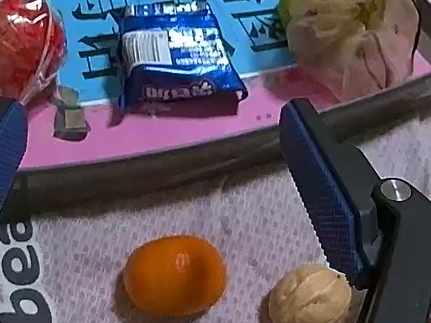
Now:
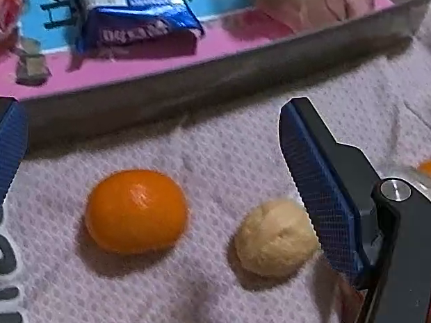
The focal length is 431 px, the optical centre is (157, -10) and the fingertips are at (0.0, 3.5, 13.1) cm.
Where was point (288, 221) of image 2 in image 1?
[322, 289]
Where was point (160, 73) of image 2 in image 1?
[206, 142]
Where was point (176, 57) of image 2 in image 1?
[218, 117]
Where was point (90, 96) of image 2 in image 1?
[136, 163]
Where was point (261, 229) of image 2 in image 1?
[296, 295]
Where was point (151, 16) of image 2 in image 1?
[196, 76]
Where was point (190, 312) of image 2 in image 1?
out of view
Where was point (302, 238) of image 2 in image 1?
[333, 305]
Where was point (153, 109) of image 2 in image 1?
[194, 172]
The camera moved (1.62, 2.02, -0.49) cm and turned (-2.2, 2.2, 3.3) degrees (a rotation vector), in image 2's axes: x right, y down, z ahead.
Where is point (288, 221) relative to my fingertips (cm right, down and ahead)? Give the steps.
In image 1: (322, 289)
Lens distortion: too large to triangulate
Depth ≈ 13.9 cm
Right of the camera ≈ 4.9 cm
Down from the camera ≈ 8.6 cm
Offset = (right, down, depth) − fingertips = (4.9, 8.6, 13.9) − (0.0, 3.5, 13.1) = (4.9, 5.1, 0.8) cm
Would closing now pinch that exact spot? no
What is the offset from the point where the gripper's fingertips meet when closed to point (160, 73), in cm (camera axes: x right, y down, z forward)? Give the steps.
In image 1: (206, 142)
Lens distortion: too large to triangulate
Depth ≈ 17.3 cm
Right of the camera = (x − centre x) × depth ÷ focal length = (160 − 157) × 17.3 ÷ 431 = 0.1 cm
Down from the camera = (y − centre y) × depth ÷ focal length = (73 − (-10)) × 17.3 ÷ 431 = 3.3 cm
Offset = (right, down, depth) − fingertips = (0.1, 3.3, 17.3) − (0.0, 3.5, 13.1) = (0.1, -0.2, 4.2) cm
Would closing now pinch that exact spot? no
